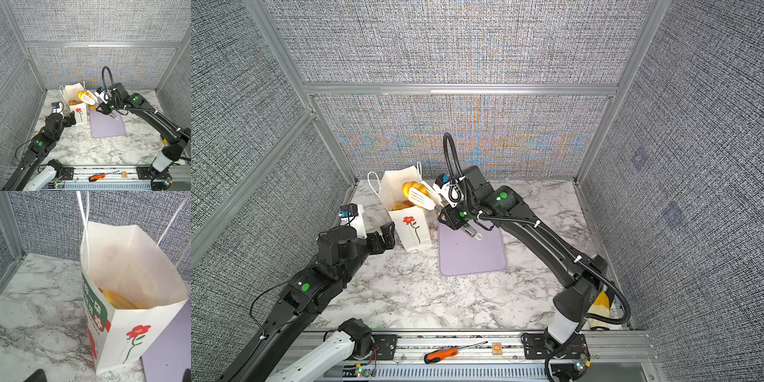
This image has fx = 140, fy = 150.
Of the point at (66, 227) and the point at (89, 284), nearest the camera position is the point at (89, 284).
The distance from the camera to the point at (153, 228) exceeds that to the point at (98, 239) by 235 mm.
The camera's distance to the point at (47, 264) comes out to 586 mm.
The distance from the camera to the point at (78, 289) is 514 mm.
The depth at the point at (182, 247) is 566 mm.
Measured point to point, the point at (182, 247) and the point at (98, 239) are 457 mm apart.
